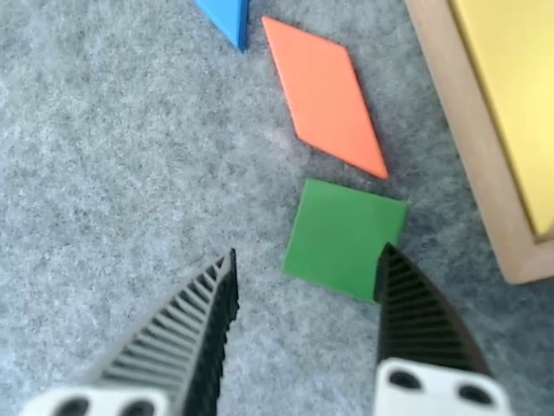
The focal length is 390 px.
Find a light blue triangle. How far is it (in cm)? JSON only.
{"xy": [226, 17], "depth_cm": 14.9}
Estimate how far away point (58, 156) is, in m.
0.179
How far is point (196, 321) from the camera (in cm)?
9.4
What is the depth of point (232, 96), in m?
0.156
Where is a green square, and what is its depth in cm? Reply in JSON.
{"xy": [345, 237], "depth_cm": 13.4}
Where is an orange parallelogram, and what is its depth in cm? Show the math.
Pixel: (325, 96)
Opposite edges: (289, 109), (359, 86)
Size in the image = √((359 - 289)² + (109 - 86)²) = 74 px
Physical size ≈ 2.5 cm
Distance = focal length × physical size / size in the image = 390 × 2.5 / 74 = 13.2 cm
